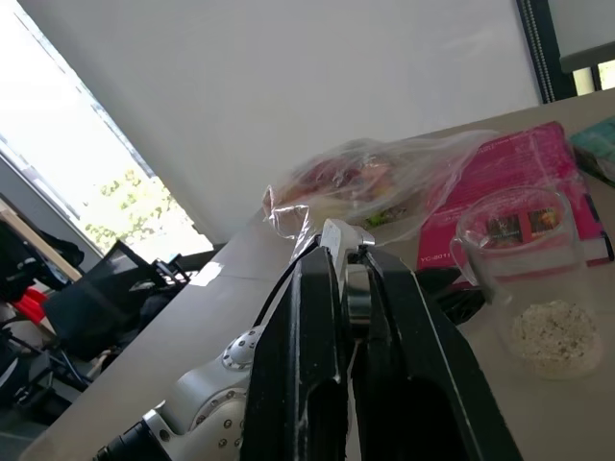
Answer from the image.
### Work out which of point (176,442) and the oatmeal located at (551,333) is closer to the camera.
point (176,442)

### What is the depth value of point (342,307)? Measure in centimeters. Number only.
7.0

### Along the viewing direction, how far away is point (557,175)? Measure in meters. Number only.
0.375

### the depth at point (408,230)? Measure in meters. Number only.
0.421

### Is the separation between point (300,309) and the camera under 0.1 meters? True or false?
true

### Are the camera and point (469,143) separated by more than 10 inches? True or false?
true

